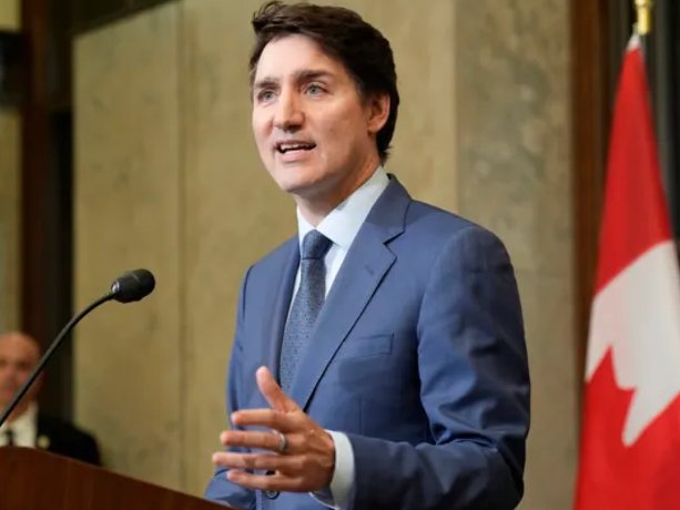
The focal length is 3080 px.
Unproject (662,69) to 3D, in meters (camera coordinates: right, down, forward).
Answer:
(1.05, -0.60, 10.02)

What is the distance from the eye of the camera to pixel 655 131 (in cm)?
1000

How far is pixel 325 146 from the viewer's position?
17.8ft

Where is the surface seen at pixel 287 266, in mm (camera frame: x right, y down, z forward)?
(-98, 22, 5770)

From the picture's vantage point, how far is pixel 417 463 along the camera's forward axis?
462cm

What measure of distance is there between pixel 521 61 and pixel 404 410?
5.21 meters

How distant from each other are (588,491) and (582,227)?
5.73ft

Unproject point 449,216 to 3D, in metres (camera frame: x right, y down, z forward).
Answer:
(0.19, -0.07, 5.40)

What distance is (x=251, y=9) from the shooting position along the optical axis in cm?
1205

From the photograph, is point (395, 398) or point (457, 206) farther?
point (457, 206)

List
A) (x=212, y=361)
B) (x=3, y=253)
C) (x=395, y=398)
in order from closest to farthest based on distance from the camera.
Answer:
(x=395, y=398) < (x=212, y=361) < (x=3, y=253)

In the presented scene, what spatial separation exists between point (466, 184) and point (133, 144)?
350 cm

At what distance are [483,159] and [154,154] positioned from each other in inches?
125

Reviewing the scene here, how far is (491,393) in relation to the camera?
4944 millimetres

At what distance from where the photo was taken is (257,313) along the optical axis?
18.7 feet

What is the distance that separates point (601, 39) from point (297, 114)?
16.4ft

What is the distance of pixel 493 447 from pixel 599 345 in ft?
12.9

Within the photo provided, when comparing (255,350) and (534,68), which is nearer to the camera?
(255,350)

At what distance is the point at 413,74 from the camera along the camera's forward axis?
1028 cm

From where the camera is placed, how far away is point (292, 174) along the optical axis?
5424mm

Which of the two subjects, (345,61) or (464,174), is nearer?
(345,61)

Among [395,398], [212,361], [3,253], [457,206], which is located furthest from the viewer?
[3,253]

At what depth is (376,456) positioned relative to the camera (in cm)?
450
